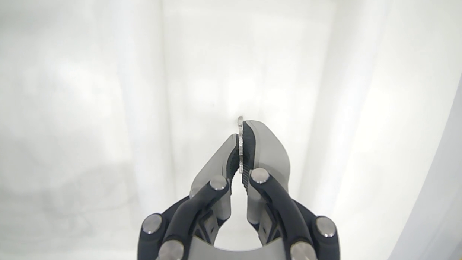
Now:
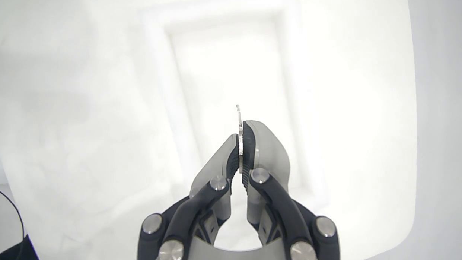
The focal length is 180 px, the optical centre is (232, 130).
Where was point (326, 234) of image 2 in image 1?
on the gripper
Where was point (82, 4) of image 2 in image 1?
out of view
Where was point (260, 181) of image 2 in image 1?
on the gripper
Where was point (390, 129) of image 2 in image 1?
[402, 169]
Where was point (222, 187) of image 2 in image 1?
on the gripper
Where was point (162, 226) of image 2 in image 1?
on the gripper
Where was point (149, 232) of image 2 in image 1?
on the gripper
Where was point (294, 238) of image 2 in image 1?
on the gripper
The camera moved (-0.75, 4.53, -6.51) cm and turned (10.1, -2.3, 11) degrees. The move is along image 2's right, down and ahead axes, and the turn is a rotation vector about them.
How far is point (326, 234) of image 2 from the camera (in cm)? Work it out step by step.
In image 1: it moves with the camera, so can't triangulate
Estimated depth ≈ 6.5 cm
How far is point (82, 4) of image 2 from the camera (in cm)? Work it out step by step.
In image 1: out of view, so can't triangulate
Estimated depth ≈ 18.8 cm
